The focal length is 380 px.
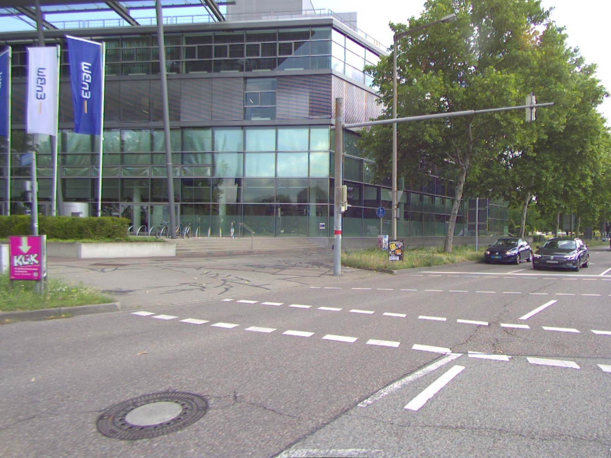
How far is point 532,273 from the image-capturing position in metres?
14.1

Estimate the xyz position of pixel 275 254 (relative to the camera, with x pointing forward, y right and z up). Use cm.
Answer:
(2049, -158, -133)

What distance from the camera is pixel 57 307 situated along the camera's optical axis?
288 inches

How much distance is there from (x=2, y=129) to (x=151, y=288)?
35241mm

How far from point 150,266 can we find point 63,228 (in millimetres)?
8657

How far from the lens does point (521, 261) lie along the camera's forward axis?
20.1 m

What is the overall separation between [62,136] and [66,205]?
47.4ft

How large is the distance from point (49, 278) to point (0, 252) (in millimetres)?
12167

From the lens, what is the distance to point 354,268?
15.0m

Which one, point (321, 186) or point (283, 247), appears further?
point (321, 186)

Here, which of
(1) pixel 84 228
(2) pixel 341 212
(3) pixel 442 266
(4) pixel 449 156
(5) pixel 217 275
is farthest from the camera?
(2) pixel 341 212

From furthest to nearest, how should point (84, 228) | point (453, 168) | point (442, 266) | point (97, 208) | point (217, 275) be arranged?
1. point (97, 208)
2. point (453, 168)
3. point (84, 228)
4. point (442, 266)
5. point (217, 275)

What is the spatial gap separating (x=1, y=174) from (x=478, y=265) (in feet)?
129

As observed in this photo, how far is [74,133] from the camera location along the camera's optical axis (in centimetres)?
2121

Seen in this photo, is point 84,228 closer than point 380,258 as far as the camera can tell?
No

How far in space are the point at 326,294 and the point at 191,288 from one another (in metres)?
3.54

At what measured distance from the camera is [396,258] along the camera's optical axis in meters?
16.9

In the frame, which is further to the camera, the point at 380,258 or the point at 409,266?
the point at 380,258

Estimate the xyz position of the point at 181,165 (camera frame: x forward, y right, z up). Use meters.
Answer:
(31.71, -10.16, 5.02)

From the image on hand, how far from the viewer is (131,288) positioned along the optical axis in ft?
28.9

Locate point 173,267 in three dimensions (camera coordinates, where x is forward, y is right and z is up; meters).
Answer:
(13.97, -4.77, -1.34)

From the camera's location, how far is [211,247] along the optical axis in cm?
2197

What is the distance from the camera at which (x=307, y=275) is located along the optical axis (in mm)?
12868
